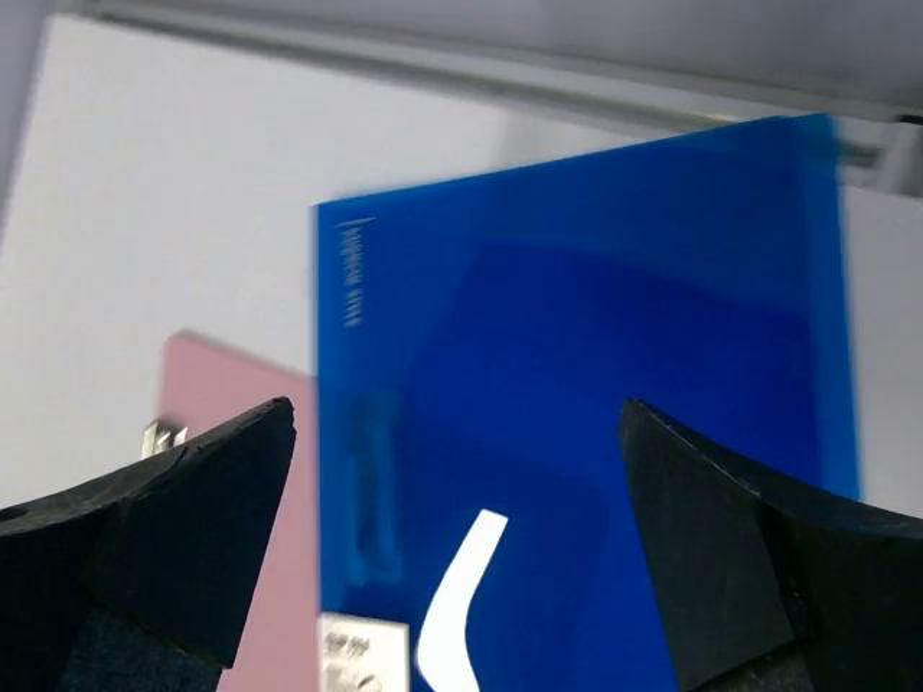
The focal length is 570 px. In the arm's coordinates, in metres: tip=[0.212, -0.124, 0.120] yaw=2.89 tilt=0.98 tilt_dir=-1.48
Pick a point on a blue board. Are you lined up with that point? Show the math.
Blue board: at (577, 359)
Where the gripper would land, going straight down: (577, 391)
Error right in the image ~ 0.000 m
Error up in the image ~ 0.015 m
Image right, in the arm's axes = (cos(yaw), sin(yaw)) = (cos(2.89), sin(2.89)) = (-0.969, 0.249)
Image up, in the arm's axes = (-sin(yaw), cos(yaw)) = (-0.249, -0.969)
Move = error right * image right + error up * image up = 0.000 * (-0.969, 0.249) + 0.015 * (-0.249, -0.969) = (-0.004, -0.015) m
Goal = tip + move = (0.212, -0.124) + (-0.004, -0.015) = (0.208, -0.139) m
Length of the move = sqrt((-0.004)**2 + (-0.015)**2) = 0.016 m
Lined up (within 0.02 m)? 0.016 < 0.02, so yes
